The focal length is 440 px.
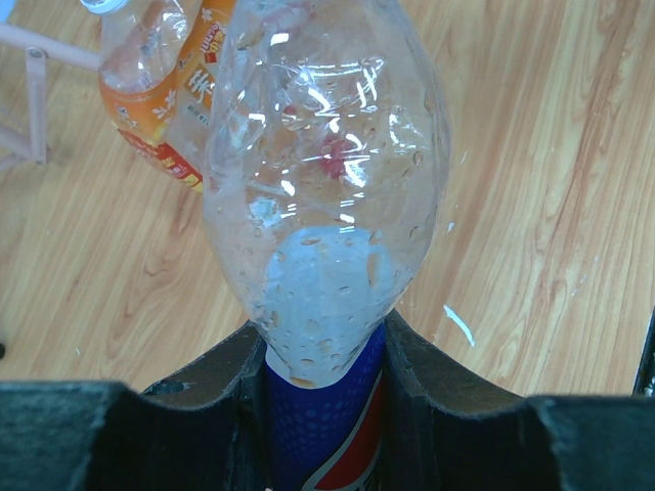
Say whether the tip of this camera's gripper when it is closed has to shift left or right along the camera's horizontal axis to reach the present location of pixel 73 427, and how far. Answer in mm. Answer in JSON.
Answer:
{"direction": "left", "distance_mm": 20}

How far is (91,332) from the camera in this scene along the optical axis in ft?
1.278

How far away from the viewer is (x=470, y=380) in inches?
3.11

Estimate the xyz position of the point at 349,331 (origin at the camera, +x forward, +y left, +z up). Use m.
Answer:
(0.077, -0.004, -0.015)

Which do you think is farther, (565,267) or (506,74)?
(506,74)

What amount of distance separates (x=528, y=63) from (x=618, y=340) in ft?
0.693

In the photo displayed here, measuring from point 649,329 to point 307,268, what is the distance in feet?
0.965

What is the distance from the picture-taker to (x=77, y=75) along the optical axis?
473 mm

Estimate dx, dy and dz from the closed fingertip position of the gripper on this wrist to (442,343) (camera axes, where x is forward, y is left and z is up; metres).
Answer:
(0.157, -0.080, -0.049)

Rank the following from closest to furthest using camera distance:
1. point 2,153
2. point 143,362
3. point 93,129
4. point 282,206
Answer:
point 282,206 < point 143,362 < point 93,129 < point 2,153

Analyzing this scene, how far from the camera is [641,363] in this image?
0.271m

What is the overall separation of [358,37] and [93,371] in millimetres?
395

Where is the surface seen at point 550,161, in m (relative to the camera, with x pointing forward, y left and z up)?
(0.315, -0.160, 0.061)

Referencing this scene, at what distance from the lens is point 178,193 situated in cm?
39.9

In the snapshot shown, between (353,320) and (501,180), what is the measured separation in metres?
0.281

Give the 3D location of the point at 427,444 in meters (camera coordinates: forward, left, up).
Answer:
(0.060, -0.014, -0.027)

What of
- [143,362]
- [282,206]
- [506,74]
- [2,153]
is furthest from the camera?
[2,153]

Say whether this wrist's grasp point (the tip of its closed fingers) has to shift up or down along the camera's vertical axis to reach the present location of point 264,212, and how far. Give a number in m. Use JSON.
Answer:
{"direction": "up", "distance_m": 0.024}

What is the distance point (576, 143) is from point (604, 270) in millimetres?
93

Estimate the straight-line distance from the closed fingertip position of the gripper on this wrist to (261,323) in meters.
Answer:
0.072

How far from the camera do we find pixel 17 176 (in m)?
0.460

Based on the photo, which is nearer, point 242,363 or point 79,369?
point 242,363

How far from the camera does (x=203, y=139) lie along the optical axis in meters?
0.304

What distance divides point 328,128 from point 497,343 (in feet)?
0.877

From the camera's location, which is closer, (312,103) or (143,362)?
(312,103)

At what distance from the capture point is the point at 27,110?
48.0 centimetres

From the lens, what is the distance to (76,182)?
0.436 metres
